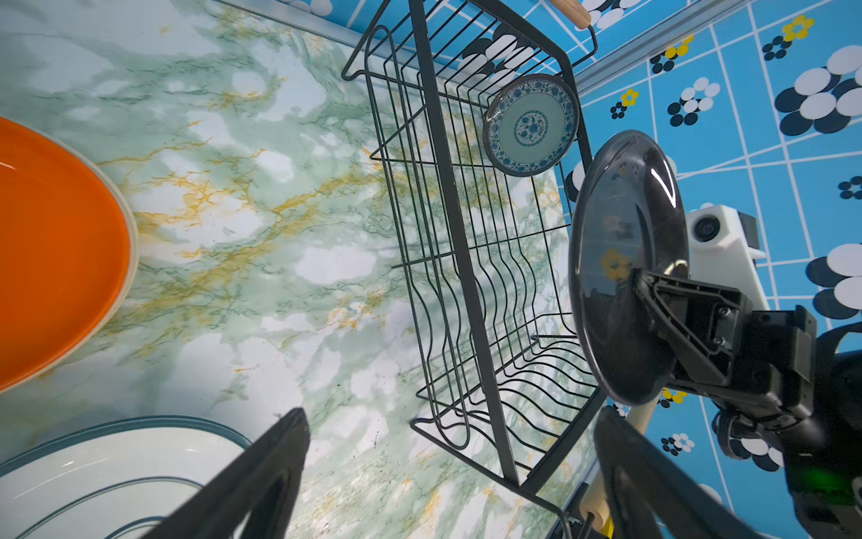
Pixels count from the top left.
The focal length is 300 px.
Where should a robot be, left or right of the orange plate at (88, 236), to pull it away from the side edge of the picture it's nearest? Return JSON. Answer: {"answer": "right"}
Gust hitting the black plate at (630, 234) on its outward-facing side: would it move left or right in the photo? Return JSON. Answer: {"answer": "left"}
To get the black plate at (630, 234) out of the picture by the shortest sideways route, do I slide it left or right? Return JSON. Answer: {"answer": "right"}
